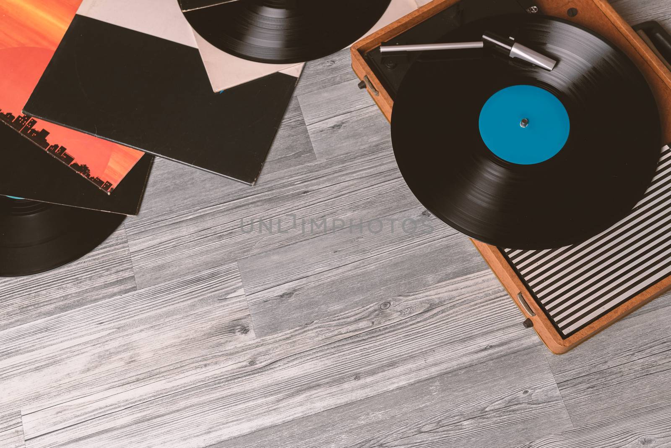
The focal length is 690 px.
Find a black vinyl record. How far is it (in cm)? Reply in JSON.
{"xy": [542, 180], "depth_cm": 76.0}
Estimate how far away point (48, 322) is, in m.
0.957
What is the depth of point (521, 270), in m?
0.793
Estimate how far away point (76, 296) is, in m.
0.959
